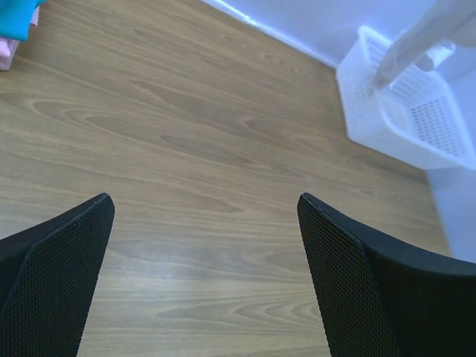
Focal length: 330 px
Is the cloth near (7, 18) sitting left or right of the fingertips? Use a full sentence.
In this image, the cloth near (7, 18) sits on the gripper's left.
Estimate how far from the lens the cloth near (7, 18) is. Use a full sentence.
The estimated depth of the cloth near (7, 18) from the camera is 31.6 cm.
